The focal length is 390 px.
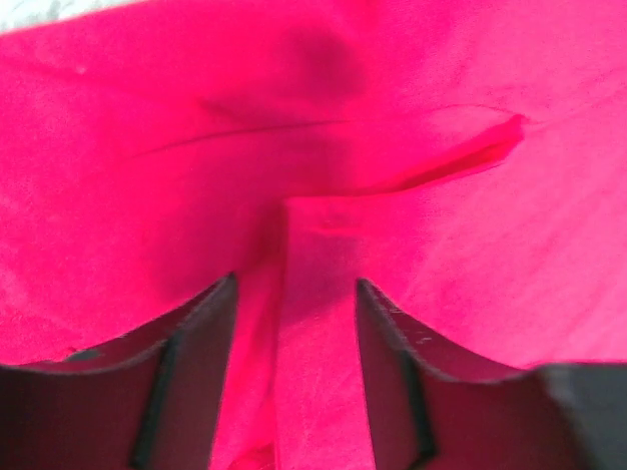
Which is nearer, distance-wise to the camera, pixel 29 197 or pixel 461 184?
pixel 29 197

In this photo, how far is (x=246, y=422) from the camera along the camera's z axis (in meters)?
0.18

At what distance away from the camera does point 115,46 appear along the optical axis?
115mm

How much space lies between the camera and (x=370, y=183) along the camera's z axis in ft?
0.51

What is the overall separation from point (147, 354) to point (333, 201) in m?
0.09

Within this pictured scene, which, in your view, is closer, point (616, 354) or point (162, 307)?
point (162, 307)

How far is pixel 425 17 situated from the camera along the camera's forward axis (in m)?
0.14

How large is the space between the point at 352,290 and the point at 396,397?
0.316 ft

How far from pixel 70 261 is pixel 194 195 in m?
0.05

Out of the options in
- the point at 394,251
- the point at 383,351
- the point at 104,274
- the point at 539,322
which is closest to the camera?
the point at 383,351

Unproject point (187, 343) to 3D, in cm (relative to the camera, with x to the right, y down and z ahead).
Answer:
(-2.9, 2.5, 8.9)

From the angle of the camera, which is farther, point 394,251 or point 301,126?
point 394,251

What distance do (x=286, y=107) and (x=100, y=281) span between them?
0.09 metres

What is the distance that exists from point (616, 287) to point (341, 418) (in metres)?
0.19

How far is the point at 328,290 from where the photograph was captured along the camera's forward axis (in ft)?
0.54

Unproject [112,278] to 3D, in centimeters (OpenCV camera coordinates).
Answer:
(-7.1, 1.5, 13.8)

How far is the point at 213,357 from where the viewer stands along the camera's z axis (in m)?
0.11

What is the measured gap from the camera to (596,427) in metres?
0.03

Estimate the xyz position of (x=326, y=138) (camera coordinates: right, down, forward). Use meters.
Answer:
(0.005, -0.035, 0.143)

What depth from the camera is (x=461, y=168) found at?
166 mm

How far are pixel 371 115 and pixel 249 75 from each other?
48 mm

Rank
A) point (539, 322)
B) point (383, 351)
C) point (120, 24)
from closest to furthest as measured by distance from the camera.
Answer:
point (383, 351) < point (120, 24) < point (539, 322)

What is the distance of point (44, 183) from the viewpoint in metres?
0.12
